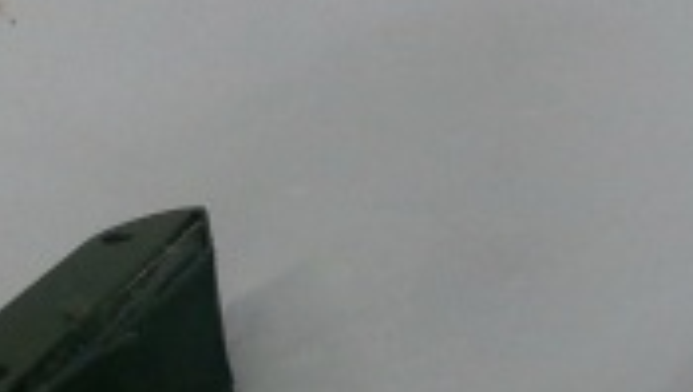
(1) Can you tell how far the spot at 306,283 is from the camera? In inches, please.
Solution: 4.3 inches
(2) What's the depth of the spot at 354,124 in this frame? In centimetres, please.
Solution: 12.0 centimetres
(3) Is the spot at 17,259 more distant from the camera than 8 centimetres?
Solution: Yes
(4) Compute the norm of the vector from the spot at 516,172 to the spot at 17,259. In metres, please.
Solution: 0.064 metres
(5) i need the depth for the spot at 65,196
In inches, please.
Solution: 4.8 inches
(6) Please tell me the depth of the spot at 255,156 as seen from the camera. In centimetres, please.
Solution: 12.0 centimetres
